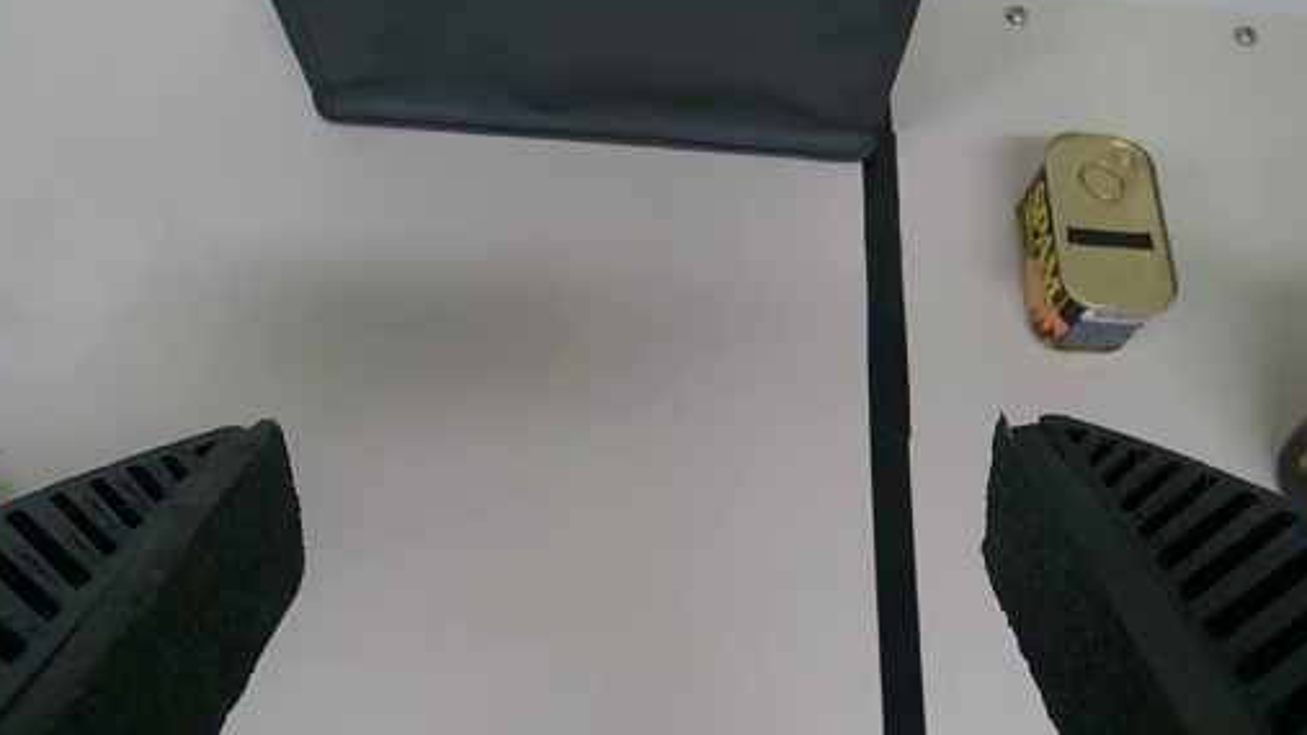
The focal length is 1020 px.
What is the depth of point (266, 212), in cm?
50.3
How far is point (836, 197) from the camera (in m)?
0.53
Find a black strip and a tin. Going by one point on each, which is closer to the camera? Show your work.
Black strip: pixel (882, 235), depth ≈ 52.2 cm
Tin: pixel (1102, 274), depth ≈ 46.6 cm
Compare the depths: 46.6 < 52.2
Answer: tin
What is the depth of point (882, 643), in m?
0.43
